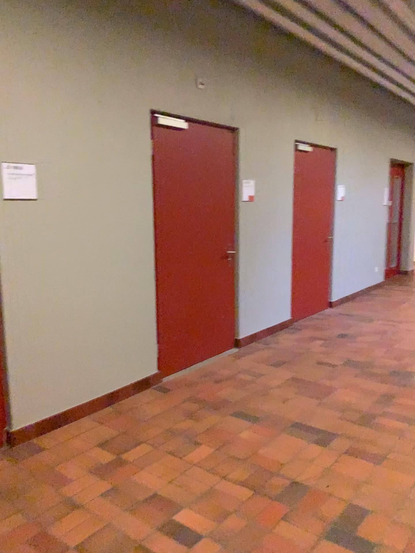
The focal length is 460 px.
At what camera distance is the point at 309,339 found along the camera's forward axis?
496 cm

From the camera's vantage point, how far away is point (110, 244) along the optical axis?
3.34m

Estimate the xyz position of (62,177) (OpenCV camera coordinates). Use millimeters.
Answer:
(-928, -602, 2961)

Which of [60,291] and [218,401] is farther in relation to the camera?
[218,401]

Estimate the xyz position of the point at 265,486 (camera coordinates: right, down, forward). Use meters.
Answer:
(0.31, 1.11, 2.37)

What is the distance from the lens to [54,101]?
9.40ft

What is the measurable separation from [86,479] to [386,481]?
1574 millimetres

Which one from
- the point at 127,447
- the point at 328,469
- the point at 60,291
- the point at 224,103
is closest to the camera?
the point at 328,469

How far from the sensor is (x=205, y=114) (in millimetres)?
4070

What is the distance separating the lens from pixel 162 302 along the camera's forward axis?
3.85 m

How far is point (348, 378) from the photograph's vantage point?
3811mm

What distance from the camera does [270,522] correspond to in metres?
2.10

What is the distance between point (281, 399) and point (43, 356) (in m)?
1.72

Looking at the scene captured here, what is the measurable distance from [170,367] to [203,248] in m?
1.12

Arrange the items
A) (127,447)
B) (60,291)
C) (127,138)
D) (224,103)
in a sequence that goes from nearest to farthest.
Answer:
(127,447), (60,291), (127,138), (224,103)

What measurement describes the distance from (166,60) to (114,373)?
2.48 metres

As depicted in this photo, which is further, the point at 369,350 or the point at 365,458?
the point at 369,350

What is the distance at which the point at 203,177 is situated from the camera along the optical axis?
164 inches

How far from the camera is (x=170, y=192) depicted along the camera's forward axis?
12.6 ft

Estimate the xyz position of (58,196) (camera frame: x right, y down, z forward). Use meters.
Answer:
(-0.95, -0.47, 2.95)

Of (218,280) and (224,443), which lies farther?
(218,280)

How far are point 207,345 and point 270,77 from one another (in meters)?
2.86

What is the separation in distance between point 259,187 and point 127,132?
1.88 metres
